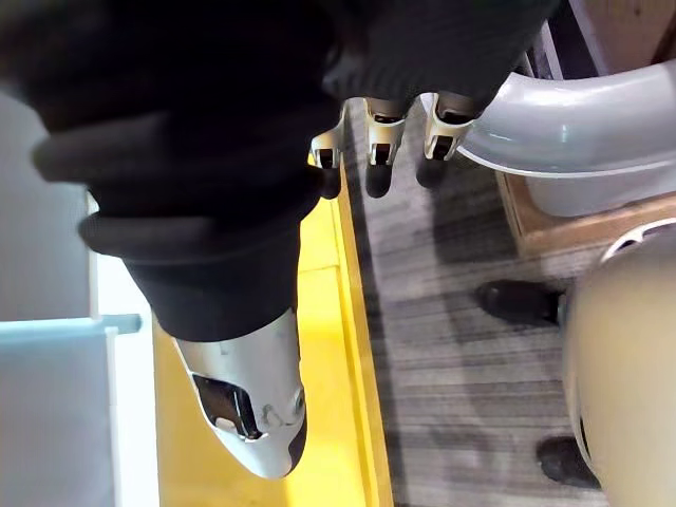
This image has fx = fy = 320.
Prompt: Give the 3D distance separating the spot at [330, 245] and the white tub at [570, 117]. Answer in a sentence.
Response: The distance of the spot at [330, 245] from the white tub at [570, 117] is about 0.351 m.

Prompt: Give the 3D distance separating the spot at [111, 236] and the spot at [462, 193]. Answer in a sentence.
Response: The distance of the spot at [111, 236] from the spot at [462, 193] is about 0.632 m.

Prompt: Give the 3D distance separating the spot at [115, 314] and the spot at [387, 238]. Answer in a sentence.
Response: The distance of the spot at [115, 314] from the spot at [387, 238] is about 0.790 m.

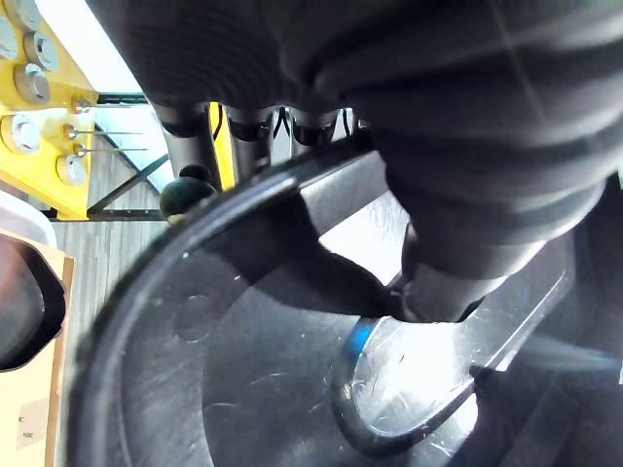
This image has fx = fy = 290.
Prompt: Give the 3D distance separating the shell at [223, 389] and the spot at [342, 273]. Answer in a sentence.
Response: The distance of the shell at [223, 389] from the spot at [342, 273] is about 0.065 m.

Prompt: Give the 3D distance separating the spot at [326, 335] and the spot at [338, 157]. Answer in a sentence.
Response: The distance of the spot at [326, 335] from the spot at [338, 157] is about 0.080 m.

Prompt: Give the 3D distance separating the spot at [105, 434] and the spot at [39, 53]. Answer in a sentence.
Response: The distance of the spot at [105, 434] from the spot at [39, 53] is about 1.021 m.

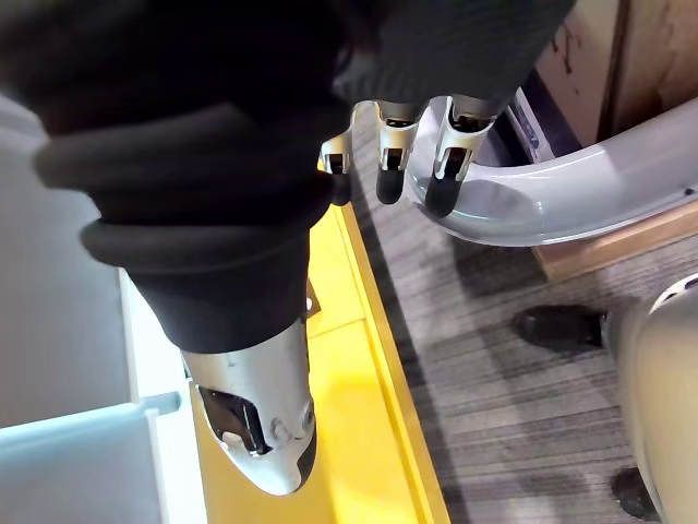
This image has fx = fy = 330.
Prompt: Give the 3D distance separating the spot at [473, 74] and the grey carpet at [491, 360]. Answer in a sentence.
Response: The distance of the spot at [473, 74] from the grey carpet at [491, 360] is about 0.595 m.

Prompt: Give the 3D distance separating the spot at [585, 381] and the spot at [454, 202]. Answer in a sentence.
Response: The distance of the spot at [585, 381] from the spot at [454, 202] is about 0.531 m.

Prompt: Give the 3D distance separating the spot at [440, 83] and the spot at [88, 401]. Answer in a sentence.
Response: The distance of the spot at [440, 83] from the spot at [88, 401] is about 1.048 m.

